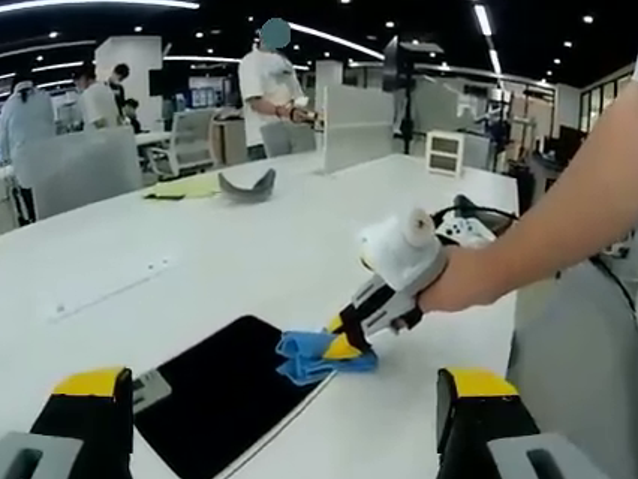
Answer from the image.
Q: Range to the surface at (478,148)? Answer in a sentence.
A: The estimated depth of the surface at (478,148) from the camera is 399.9 centimeters.
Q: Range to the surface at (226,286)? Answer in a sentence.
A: The estimated depth of the surface at (226,286) from the camera is 52.2 centimeters.
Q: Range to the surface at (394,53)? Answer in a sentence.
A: The estimated depth of the surface at (394,53) from the camera is 213.8 centimeters.
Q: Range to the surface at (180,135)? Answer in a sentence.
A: The estimated depth of the surface at (180,135) from the camera is 249.5 centimeters.
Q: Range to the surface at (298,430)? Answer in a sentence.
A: The estimated depth of the surface at (298,430) from the camera is 28.6 centimeters.
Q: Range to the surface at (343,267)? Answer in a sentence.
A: The estimated depth of the surface at (343,267) from the camera is 60.3 centimeters.
